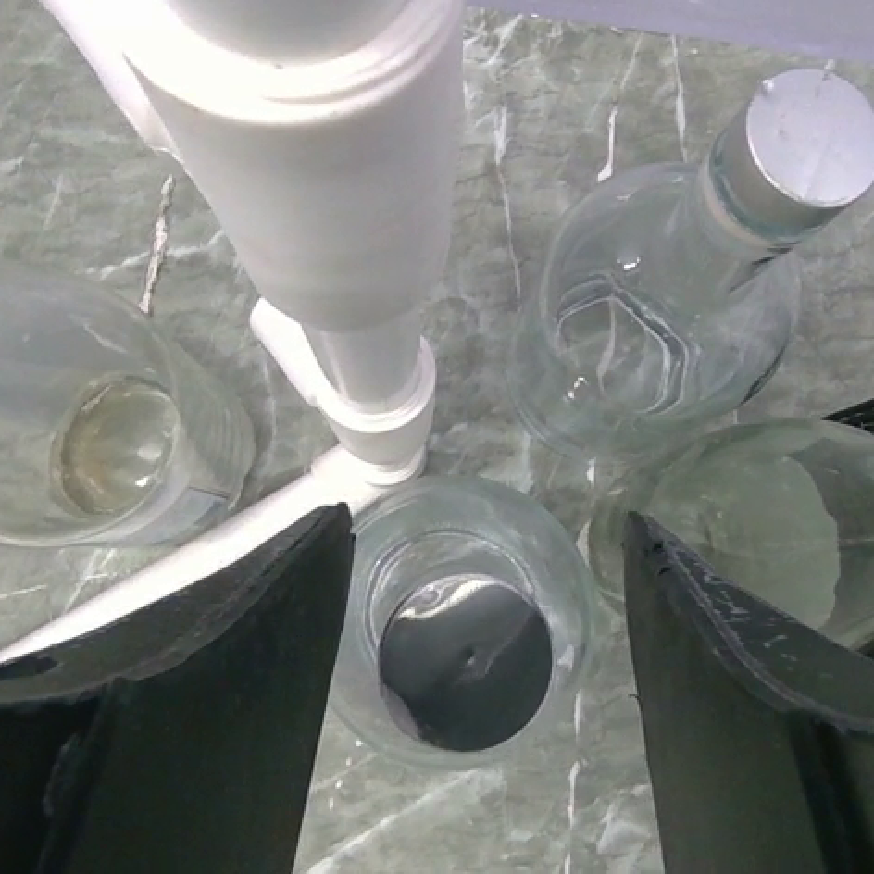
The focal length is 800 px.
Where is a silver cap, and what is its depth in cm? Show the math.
Location: (797, 150)
Endpoints: (730, 201), (866, 98)
Size in the image = sqrt((866 - 730)^2 + (201 - 98)^2) = 171 px
Real size ≈ 3.6 cm
Depth = focal length * real size / size in the image = 800 * 3.6 / 171 = 16.8 cm
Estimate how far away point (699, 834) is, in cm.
9.1
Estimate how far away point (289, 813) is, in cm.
11.2
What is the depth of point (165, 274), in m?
0.39
